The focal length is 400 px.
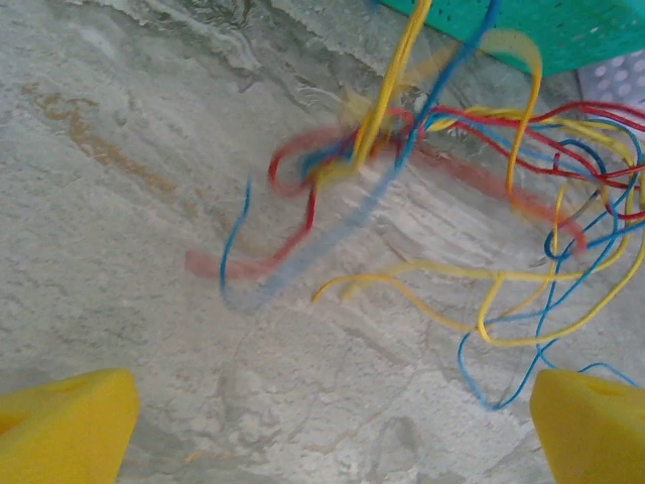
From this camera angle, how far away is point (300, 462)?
18.8cm

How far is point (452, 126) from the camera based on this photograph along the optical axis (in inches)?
11.29

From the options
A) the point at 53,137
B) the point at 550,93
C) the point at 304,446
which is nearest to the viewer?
the point at 53,137

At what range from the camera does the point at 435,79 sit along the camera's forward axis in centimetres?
29.0

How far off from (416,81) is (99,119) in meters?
0.204

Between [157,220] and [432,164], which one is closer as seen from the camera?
[157,220]

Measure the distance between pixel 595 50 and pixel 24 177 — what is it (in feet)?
1.238

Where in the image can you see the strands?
(343, 160)

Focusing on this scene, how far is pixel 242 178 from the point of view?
20.2 cm

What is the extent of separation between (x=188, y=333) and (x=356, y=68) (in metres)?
0.190

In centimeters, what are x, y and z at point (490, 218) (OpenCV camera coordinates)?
(11.9, -1.8, 28.8)

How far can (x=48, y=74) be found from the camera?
16.9cm

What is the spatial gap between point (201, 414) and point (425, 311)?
13.9 cm

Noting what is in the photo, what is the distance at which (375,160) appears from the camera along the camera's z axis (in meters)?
0.247

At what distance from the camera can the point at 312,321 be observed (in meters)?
0.205

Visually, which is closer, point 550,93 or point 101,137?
point 101,137

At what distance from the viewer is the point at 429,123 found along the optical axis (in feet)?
0.904

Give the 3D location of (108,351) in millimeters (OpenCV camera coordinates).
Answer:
(-89, 44, 160)
